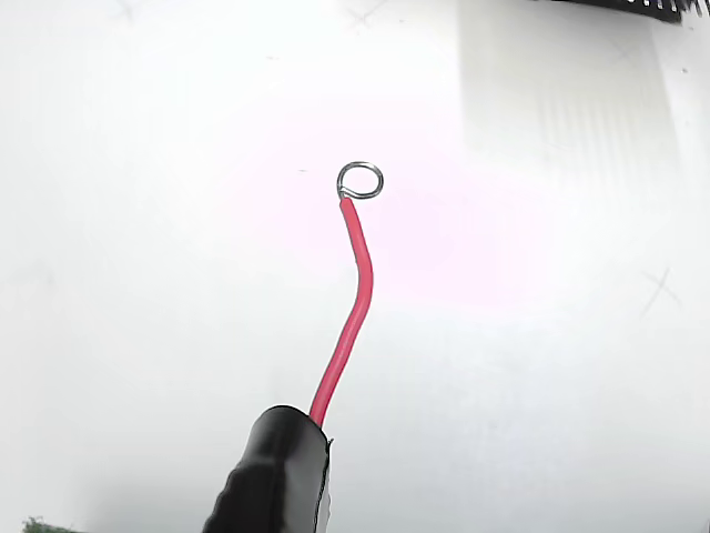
Judge whether pixel <498, 405> lies more than 4.8 inches away from the camera. Reply YES or NO. YES
What's the distance from my viewpoint to pixel <36, 491> (inches)? A rough figure will do. approx. 9 inches
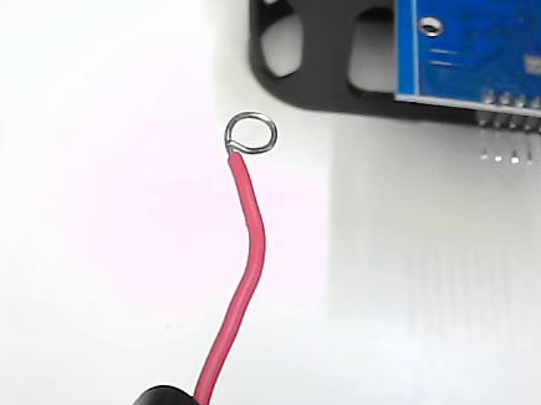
Judge whether pixel <373, 227> lies more than 30 inches away from the camera. Reply YES or NO. NO
What's the distance from my viewpoint to pixel <21, 211> (inches)? A rough figure will do. approx. 13 inches
